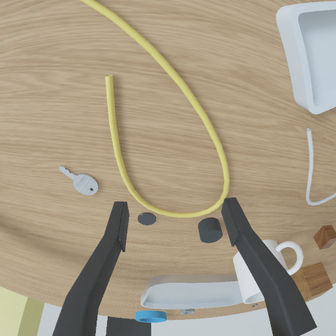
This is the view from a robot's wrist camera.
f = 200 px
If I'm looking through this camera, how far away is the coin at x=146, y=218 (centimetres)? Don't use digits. twenty-two centimetres
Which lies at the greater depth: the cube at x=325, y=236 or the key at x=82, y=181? the cube
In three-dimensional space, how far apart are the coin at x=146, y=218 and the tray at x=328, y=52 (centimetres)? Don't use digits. twenty-six centimetres
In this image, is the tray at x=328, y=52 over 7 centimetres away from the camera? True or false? true
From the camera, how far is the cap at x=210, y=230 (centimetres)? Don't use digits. twenty-one centimetres
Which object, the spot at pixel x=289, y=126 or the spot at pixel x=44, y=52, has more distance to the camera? the spot at pixel x=289, y=126
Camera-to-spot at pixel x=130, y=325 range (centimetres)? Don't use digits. one hundred ninety-one centimetres
